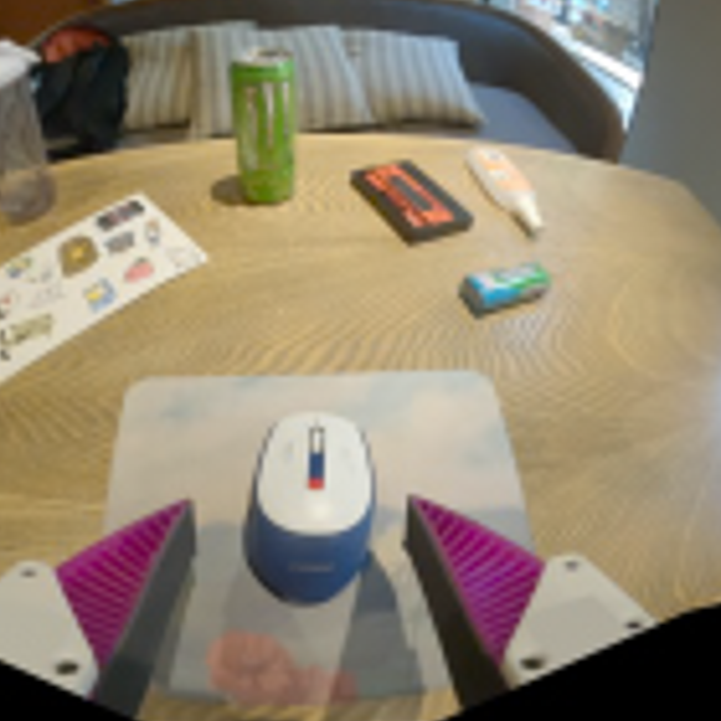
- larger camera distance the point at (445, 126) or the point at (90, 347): the point at (445, 126)
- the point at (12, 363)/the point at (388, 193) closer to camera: the point at (12, 363)
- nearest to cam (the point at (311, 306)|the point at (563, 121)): the point at (311, 306)
